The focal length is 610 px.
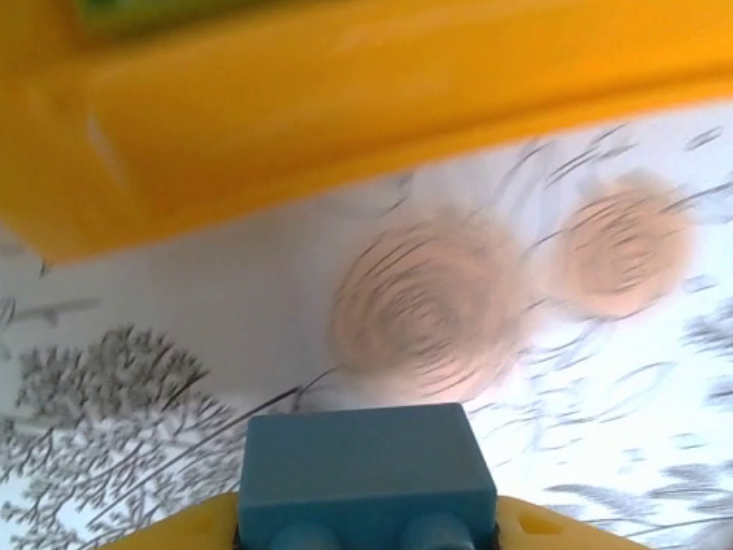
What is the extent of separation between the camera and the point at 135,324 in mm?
110

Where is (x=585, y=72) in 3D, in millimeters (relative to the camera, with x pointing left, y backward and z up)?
(-28, -79, 26)

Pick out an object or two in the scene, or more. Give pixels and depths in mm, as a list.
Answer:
- blue lego (366, 470): 80 mm

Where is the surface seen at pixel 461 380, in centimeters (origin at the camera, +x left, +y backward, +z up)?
(-1.9, -12.4, -2.2)

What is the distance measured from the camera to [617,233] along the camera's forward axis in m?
0.123

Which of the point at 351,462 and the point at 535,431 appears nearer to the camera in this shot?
the point at 351,462

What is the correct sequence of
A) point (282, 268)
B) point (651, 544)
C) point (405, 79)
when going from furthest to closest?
point (651, 544), point (282, 268), point (405, 79)

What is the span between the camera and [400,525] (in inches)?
3.00

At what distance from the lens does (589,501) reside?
0.443ft

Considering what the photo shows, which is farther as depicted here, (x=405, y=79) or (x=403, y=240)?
(x=403, y=240)

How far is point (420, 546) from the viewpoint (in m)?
0.072

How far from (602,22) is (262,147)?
4.3 cm

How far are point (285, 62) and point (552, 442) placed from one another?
0.100 metres

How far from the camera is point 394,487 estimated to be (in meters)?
0.076

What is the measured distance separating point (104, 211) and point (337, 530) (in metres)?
0.049

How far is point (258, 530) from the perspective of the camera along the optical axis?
74 millimetres

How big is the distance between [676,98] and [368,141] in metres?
0.046

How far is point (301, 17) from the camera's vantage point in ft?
0.210
